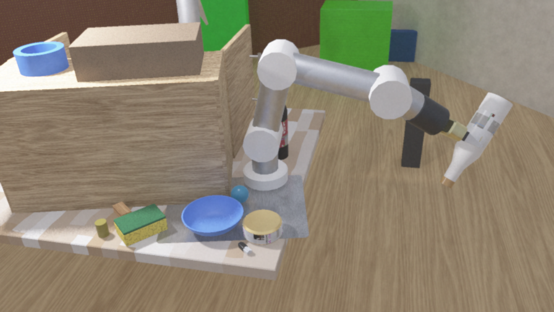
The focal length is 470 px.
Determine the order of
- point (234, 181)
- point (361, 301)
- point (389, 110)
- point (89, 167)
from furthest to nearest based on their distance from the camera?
point (361, 301) > point (234, 181) > point (89, 167) > point (389, 110)

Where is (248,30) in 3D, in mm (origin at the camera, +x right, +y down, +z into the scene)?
(-81, -361, 1358)

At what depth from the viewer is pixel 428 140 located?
9.002 feet

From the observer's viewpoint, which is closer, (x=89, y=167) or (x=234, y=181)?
(x=89, y=167)

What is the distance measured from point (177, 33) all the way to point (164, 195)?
373mm

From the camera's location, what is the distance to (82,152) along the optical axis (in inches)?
41.40

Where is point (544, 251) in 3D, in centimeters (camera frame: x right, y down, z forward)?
(107.7, 38.5, 190.4)

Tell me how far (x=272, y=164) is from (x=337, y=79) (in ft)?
0.922

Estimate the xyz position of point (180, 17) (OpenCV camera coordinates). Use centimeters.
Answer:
(-29.0, -41.7, 142.7)

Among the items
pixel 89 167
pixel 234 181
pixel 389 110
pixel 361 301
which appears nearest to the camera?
pixel 389 110

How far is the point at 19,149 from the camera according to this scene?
1041mm

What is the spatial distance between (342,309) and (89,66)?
1186mm

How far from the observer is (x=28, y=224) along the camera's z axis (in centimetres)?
108.7

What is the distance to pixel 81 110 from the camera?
100.2cm

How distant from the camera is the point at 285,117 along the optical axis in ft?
4.091

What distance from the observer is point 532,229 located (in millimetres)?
2026

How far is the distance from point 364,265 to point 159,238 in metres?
1.068

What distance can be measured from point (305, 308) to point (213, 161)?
0.850 meters

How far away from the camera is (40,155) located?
1.051 metres

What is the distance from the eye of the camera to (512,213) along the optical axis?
2.123 metres

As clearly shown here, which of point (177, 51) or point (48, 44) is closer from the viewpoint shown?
point (177, 51)

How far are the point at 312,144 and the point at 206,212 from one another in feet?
1.380

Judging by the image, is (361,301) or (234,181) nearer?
(234,181)
